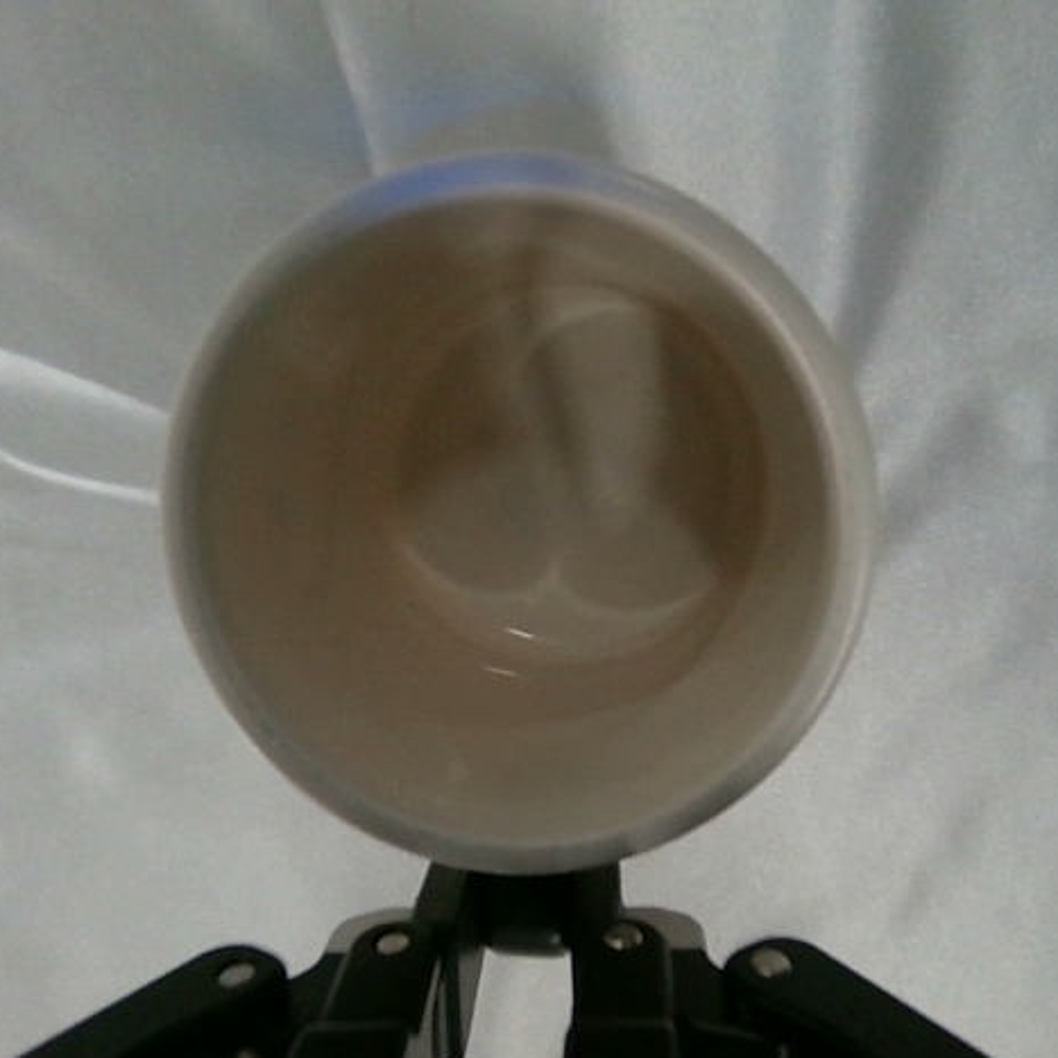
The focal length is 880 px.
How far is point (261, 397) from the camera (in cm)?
13.7
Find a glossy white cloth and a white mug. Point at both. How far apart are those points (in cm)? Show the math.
Glossy white cloth: pixel (1038, 205), depth ≈ 20.5 cm
White mug: pixel (519, 488), depth ≈ 19.6 cm
Gap across the image ≈ 13.9 cm
Depth gap = 20.5 - 19.6 = 0.9 cm
Distance = sqrt(gap across the image^2 + depth gap^2) = sqrt(13.9^2 + 0.9^2) = 13.9 cm
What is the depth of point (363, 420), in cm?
17.4
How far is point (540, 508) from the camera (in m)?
0.197
